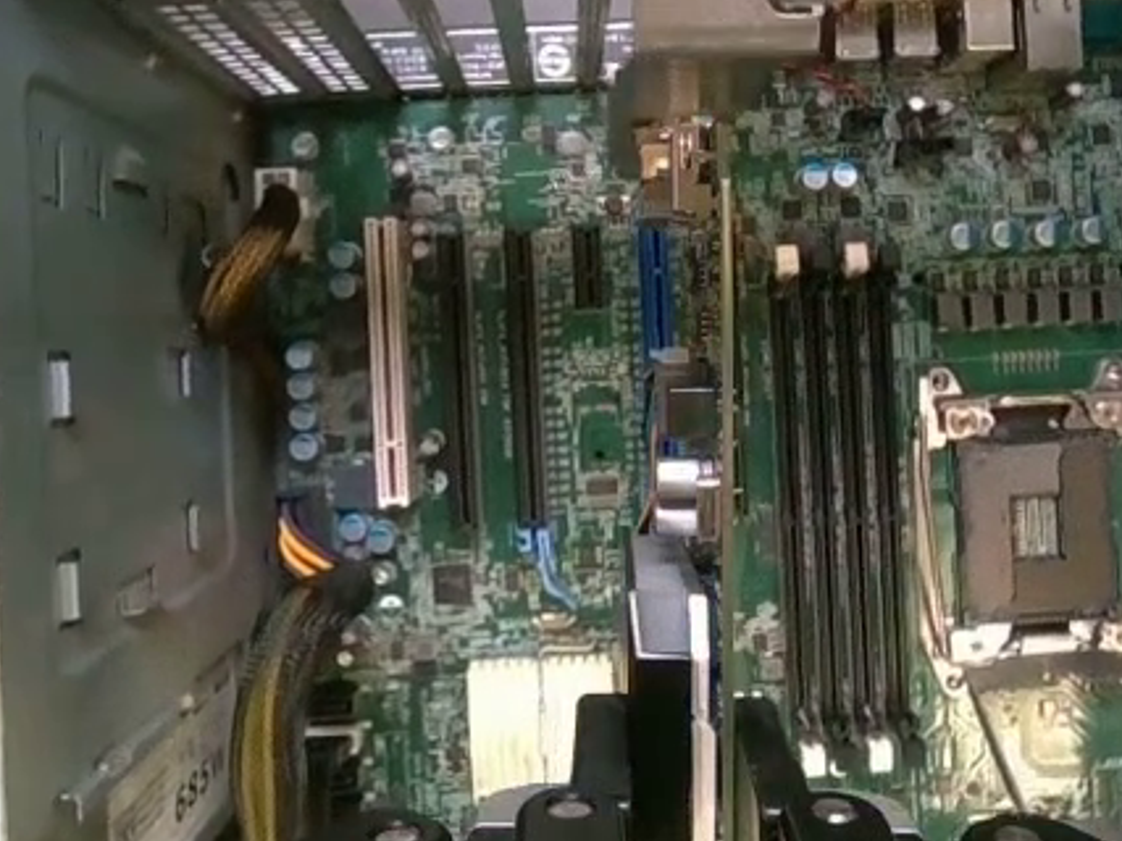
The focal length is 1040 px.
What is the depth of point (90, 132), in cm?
21.5
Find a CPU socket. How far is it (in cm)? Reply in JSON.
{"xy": [1026, 484], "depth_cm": 32.0}
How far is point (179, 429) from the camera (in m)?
0.256
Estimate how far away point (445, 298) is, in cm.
31.7
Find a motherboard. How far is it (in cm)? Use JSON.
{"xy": [1012, 566], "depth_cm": 32.0}
